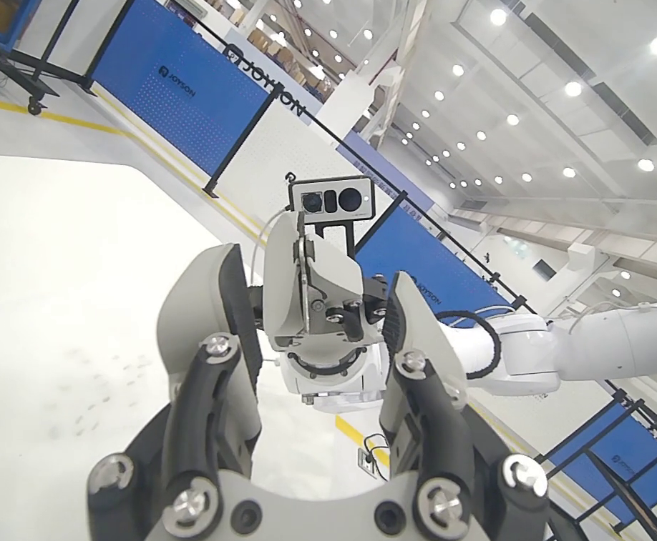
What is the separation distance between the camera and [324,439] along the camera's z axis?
472mm

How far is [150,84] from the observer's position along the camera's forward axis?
122.88 inches

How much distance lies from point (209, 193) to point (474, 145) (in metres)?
5.576

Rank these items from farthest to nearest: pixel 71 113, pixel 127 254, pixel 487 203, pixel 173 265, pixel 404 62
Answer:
pixel 487 203
pixel 404 62
pixel 71 113
pixel 173 265
pixel 127 254

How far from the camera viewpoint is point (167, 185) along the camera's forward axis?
2.832m

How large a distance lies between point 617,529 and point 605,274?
3.991 metres

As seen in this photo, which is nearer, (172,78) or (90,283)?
(90,283)

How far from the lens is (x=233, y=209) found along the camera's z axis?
3.348 m

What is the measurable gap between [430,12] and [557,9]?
1901mm

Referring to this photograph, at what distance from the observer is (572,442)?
11.977 ft

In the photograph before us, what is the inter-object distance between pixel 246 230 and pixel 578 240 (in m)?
6.102

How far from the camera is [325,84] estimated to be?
6.620 m

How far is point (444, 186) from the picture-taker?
7376 millimetres

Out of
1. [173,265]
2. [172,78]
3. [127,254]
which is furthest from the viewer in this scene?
[172,78]

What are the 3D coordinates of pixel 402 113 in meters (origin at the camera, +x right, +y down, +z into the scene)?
(1.516, -3.207, 7.073)

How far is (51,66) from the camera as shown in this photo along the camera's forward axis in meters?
2.713

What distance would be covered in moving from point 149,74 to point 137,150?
76.9 centimetres

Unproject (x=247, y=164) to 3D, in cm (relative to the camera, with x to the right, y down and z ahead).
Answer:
(-75.6, -99.3, 322.5)

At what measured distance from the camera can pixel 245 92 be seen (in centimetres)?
306.7

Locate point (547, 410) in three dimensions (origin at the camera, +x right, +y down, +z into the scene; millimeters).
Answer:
(2507, 1605, 3796)

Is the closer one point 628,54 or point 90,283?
point 90,283

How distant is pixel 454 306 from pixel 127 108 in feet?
12.154

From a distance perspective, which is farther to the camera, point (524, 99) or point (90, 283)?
point (524, 99)
